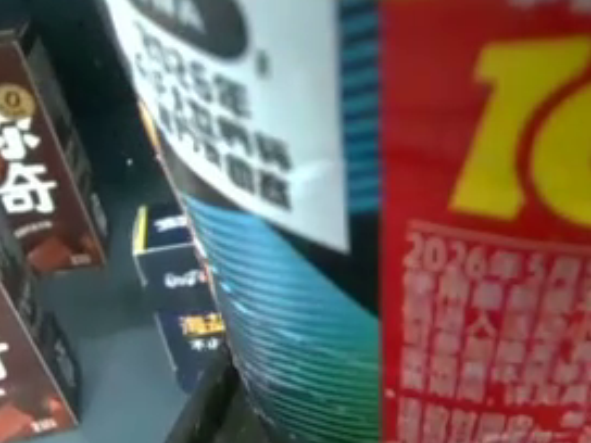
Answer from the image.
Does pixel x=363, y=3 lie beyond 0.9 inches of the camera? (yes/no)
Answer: Yes.
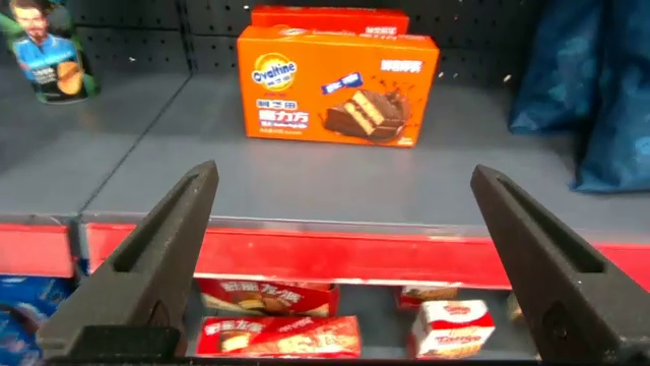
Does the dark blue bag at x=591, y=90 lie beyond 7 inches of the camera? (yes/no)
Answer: Yes.
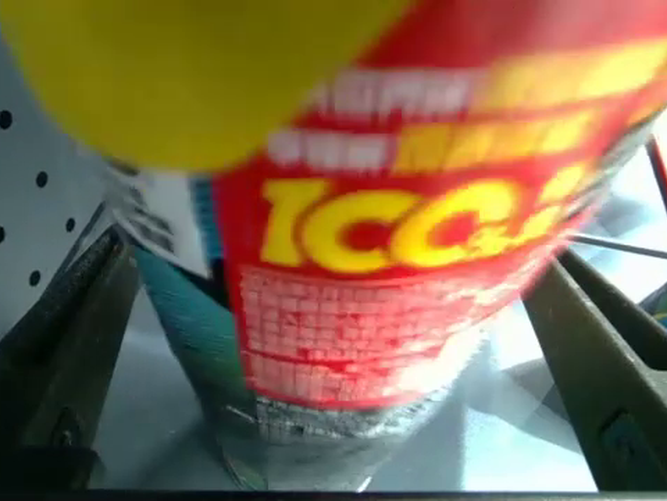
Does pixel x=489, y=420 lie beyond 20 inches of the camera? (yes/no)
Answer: No.
